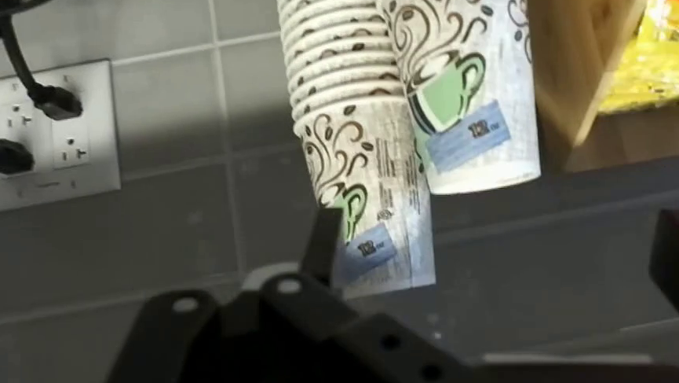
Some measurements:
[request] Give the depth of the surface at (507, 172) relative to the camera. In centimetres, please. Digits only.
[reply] 28.4
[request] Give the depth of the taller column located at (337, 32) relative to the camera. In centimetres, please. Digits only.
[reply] 34.0
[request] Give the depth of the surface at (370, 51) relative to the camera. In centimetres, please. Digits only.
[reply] 33.7
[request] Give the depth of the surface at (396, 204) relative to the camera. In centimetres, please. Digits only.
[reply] 32.4
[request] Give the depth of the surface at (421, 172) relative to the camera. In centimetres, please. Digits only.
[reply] 33.5
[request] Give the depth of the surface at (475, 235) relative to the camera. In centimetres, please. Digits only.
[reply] 47.3
